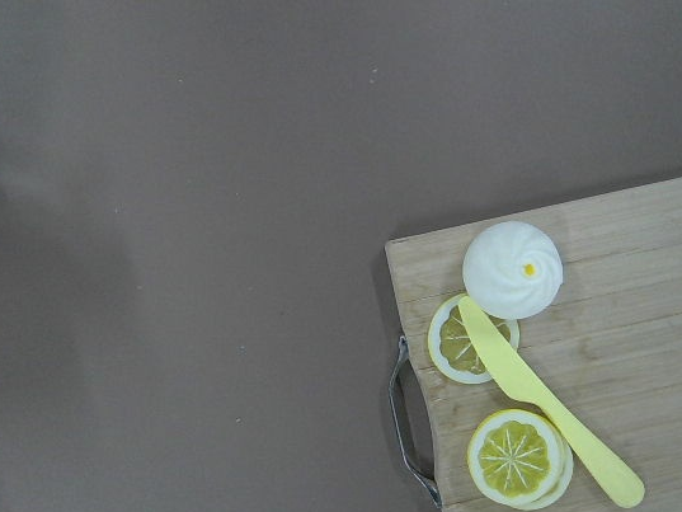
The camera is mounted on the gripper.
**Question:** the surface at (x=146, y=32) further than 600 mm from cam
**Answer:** No

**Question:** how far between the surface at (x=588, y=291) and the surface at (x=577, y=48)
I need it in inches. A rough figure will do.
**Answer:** Around 6 in

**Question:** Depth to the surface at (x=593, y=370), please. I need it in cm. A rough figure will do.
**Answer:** Around 38 cm

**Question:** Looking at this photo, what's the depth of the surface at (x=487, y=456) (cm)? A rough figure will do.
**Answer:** Around 36 cm

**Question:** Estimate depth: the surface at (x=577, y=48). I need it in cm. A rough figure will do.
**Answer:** Around 40 cm

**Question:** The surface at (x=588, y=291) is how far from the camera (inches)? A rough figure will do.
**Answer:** Around 15 in

